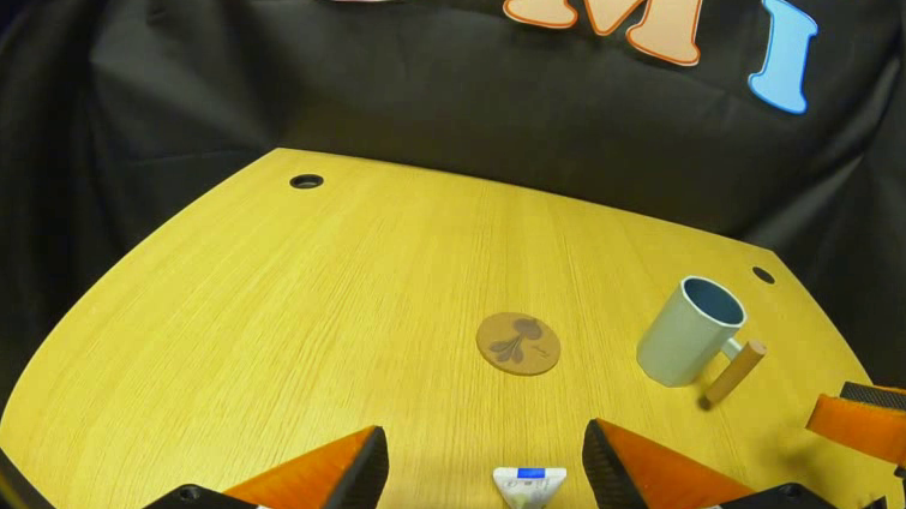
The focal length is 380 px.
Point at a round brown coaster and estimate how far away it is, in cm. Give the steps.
Location: (519, 343)
Endpoints: (477, 330), (558, 357)
Apparent size = √((558 − 477)² + (357 − 330)²) = 85 px
Actual size ≈ 8.0 cm
Depth = focal length × actual size / apparent size = 380 × 8.0 / 85 = 35.8 cm
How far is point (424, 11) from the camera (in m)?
0.451
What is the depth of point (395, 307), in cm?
35.4
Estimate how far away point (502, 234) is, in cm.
51.4
